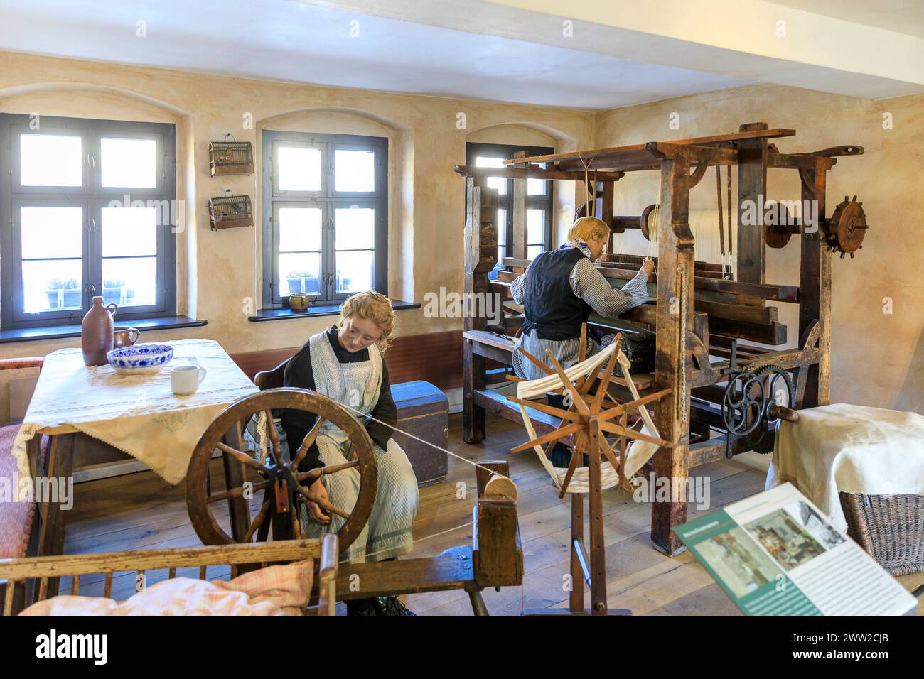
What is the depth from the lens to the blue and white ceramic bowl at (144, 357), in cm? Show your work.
Opposite edges: (107, 360), (173, 356)
Physical span parallel to the image plane ~ 30.2 cm
Apparent span = sqrt((173 - 107)**2 + (360 - 356)**2) = 66 px
Focal length ~ 740 px
Distance = focal length * physical span / apparent span = 740 * 30.2 / 66 = 338.6 cm
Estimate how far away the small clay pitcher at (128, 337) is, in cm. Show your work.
Opposite edges: (113, 336), (140, 336)
Physical span parallel to the image plane ~ 13.3 cm
Apparent span = 140 - 113 = 27 px
Distance = focal length * physical span / apparent span = 740 * 13.3 / 27 = 364.5 cm
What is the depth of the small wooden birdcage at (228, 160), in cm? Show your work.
Opposite edges: (209, 158), (253, 158)
Physical span parallel to the image plane ~ 31.0 cm
Apparent span = 253 - 209 = 44 px
Distance = focal length * physical span / apparent span = 740 * 31.0 / 44 = 521.4 cm
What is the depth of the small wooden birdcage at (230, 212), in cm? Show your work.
Opposite edges: (208, 213), (252, 213)
Physical span parallel to the image plane ~ 31.5 cm
Apparent span = 252 - 208 = 44 px
Distance = focal length * physical span / apparent span = 740 * 31.5 / 44 = 529.8 cm
